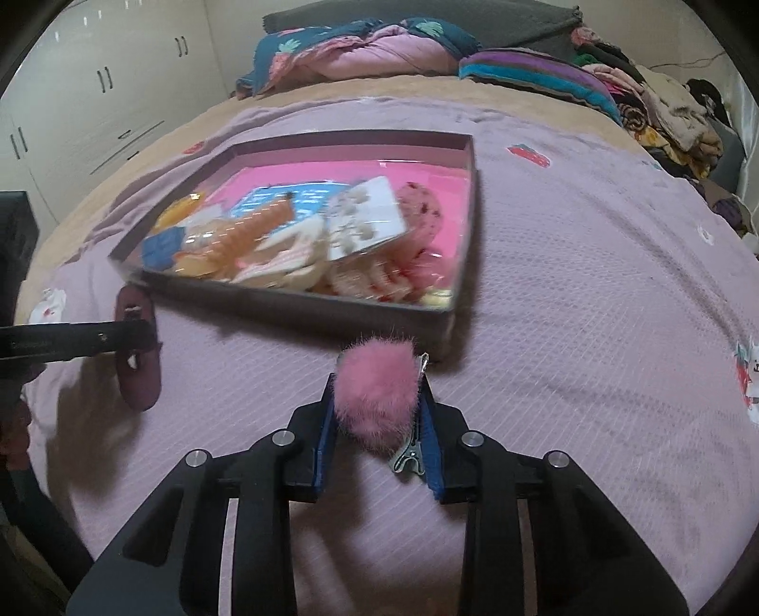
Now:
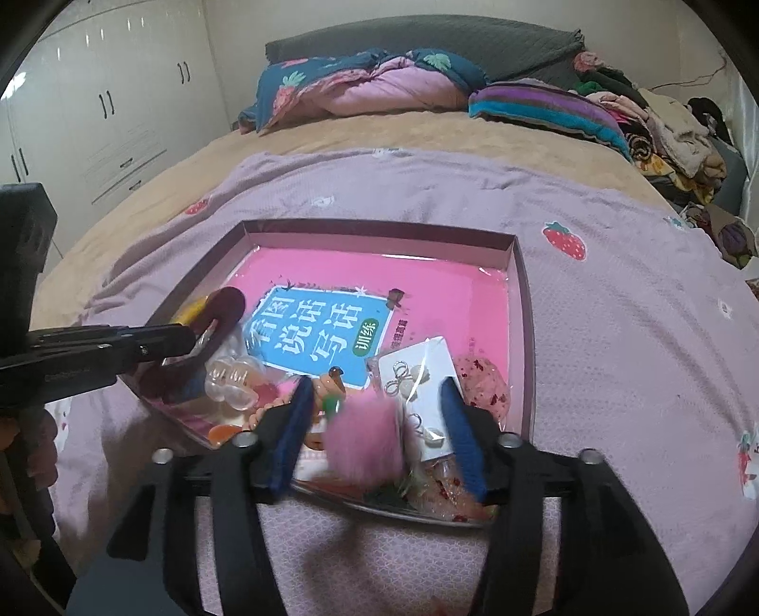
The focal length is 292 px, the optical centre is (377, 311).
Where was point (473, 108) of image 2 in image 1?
[463, 71]
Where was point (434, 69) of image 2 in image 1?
[426, 35]
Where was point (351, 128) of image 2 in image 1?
[343, 88]
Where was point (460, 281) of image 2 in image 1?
[420, 173]
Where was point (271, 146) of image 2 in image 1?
[265, 103]
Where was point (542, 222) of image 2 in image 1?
[508, 142]
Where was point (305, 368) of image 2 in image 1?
hidden
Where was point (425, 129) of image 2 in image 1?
[412, 86]
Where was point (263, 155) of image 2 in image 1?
[256, 108]
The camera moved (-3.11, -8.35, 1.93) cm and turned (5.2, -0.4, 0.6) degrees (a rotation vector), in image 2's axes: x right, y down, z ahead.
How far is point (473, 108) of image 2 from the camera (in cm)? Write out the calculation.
Same point in image 1: (463, 71)
Lens distortion: too large to triangulate
Estimated depth: about 79.6 cm
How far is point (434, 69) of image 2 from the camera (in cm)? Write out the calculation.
Same point in image 1: (426, 35)
Lens distortion: too large to triangulate
Estimated depth: about 81.8 cm
